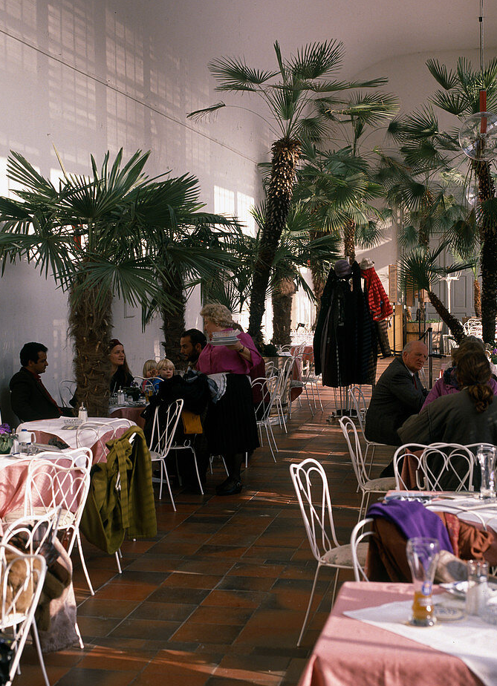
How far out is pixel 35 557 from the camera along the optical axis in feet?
7.63

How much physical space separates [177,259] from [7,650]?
430 centimetres

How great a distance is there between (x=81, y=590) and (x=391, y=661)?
99.5 inches

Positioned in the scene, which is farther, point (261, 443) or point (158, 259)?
point (261, 443)

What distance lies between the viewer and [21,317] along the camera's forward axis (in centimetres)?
687

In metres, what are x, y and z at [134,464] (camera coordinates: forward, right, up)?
(4.53, -0.65, -0.69)

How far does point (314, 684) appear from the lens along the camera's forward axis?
1.83m

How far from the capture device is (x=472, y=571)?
2.02 metres

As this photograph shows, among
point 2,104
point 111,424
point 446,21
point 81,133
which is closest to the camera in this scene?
point 111,424

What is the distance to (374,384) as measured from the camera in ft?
20.7

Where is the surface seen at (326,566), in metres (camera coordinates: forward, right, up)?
(4.34, 0.42, -1.21)

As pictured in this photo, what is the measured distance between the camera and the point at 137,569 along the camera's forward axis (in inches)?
168

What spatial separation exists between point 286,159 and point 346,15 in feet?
21.5

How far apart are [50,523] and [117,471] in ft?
4.04

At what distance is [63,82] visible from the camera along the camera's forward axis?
739cm

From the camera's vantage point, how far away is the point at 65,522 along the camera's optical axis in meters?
3.78

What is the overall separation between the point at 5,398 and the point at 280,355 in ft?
15.2

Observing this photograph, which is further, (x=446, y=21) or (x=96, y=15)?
(x=446, y=21)

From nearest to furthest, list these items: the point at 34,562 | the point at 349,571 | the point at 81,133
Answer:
1. the point at 34,562
2. the point at 349,571
3. the point at 81,133

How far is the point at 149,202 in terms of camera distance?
5.69 metres

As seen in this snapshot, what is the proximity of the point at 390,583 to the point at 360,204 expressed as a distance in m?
12.7

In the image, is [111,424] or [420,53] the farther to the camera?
[420,53]

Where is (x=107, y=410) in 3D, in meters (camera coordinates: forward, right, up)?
(5.74, -1.02, -0.49)
